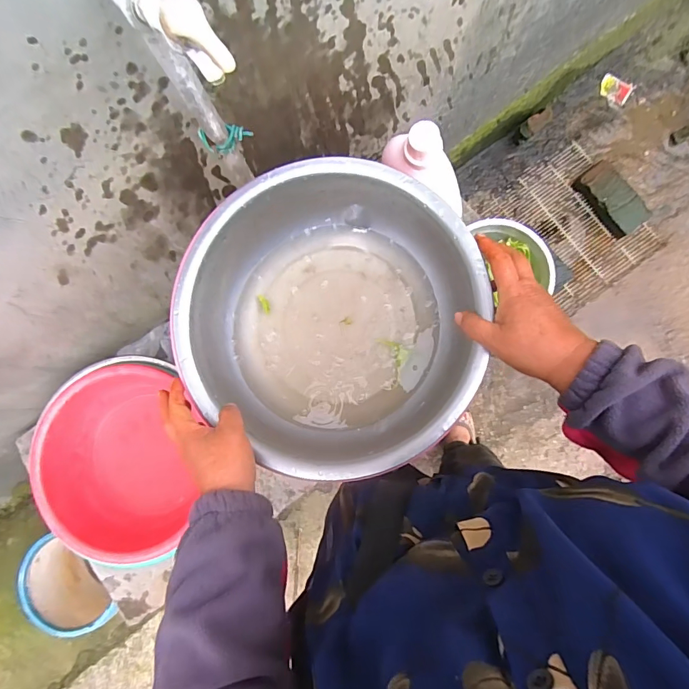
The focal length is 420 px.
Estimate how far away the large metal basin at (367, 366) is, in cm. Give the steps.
Edge pixels: (168, 317), (492, 317)
Actual size ≈ 38.6 cm
Size in pixels = 492 - 168 = 324 px
Distance = focal length × actual size / size in pixels = 420 × 38.6 / 324 = 50.0 cm
